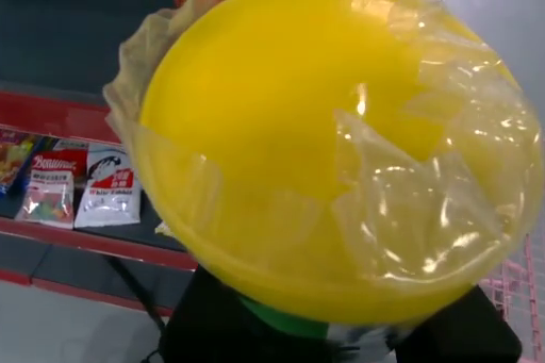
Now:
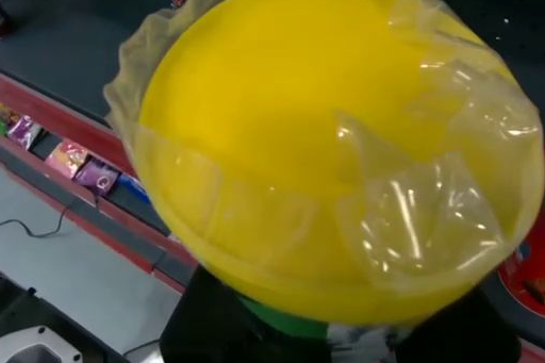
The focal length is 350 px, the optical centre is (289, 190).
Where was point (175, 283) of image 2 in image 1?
[62, 285]
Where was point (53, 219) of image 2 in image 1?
out of view
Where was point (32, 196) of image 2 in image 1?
out of view
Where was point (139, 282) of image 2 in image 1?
[24, 300]
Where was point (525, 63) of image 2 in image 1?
out of view
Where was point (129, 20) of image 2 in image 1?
out of view
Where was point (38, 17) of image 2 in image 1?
out of view
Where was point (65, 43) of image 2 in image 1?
out of view
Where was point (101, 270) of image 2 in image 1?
out of view
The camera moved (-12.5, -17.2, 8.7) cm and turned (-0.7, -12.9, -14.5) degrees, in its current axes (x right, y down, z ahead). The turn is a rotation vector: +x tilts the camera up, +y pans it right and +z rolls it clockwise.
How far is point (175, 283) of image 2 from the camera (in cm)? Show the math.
In image 1: (62, 285)
Lens distortion: small
Without the rotation = (62, 285) rotated by (0.7, 12.9, 14.5) degrees = (147, 226)
Parallax in y = 226 − 283 = -57 px
Pixels from centre = 226 − 190 = 36 px
Depth = (focal length × move down − pixels from centre × move ahead) ÷ parallax = (350 × (-17.2) − 36 × 8.7) ÷ (-57) = (-6020 − 313.2) ÷ (-57) = -6333.2 ÷ (-57) = 111.1 cm
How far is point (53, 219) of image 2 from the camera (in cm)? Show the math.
In image 1: out of view, so can't triangulate
Depth by eye ≈ 137.3 cm
